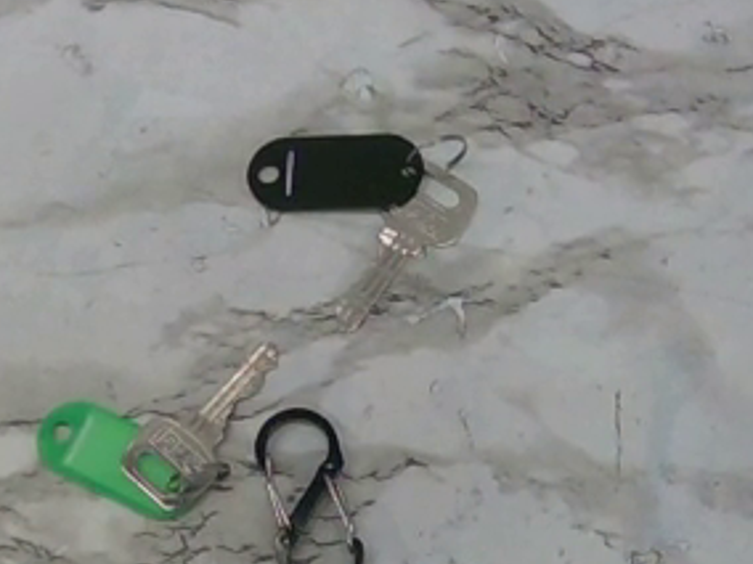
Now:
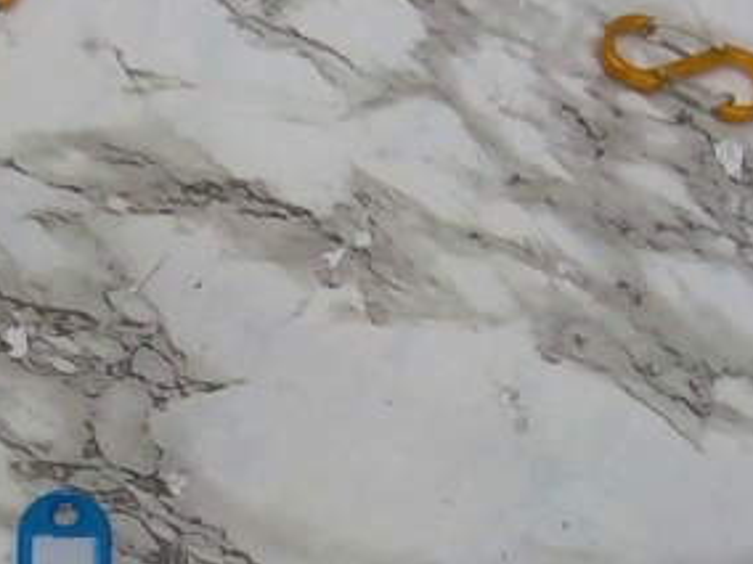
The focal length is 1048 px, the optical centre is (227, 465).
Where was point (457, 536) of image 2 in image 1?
[60, 175]
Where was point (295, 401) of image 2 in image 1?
out of view
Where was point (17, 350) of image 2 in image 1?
out of view
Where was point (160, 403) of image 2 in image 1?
out of view
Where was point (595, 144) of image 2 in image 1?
out of view
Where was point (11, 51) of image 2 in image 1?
out of view
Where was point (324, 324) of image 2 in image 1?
out of view
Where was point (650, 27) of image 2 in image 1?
out of view
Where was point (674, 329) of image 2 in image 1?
out of view
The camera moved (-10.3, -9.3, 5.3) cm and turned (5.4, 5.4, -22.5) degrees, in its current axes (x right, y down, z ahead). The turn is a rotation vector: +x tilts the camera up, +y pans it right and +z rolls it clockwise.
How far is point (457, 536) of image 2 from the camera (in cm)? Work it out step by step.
Match in image 1: (60, 175)
Lens distortion: small
Corrected for the turn = (60, 175) rotated by (-5.4, -5.4, 22.5) degrees = (69, 213)
Shift in x = 69 - 457 = -388 px
Pixels from centre = 69 - 227 = -158 px
Depth = (focal length × move right - pixels from centre × move ahead) / shift = (1048 × (-10.3) - (-158) × 5.3) / (-388) = (-10794.4 - (-837.4)) / (-388) = -9957 / (-388) = 25.7 cm
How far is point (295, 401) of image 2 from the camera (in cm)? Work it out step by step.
Match in image 1: out of view, so can't triangulate
Depth by eye ≈ 26.6 cm
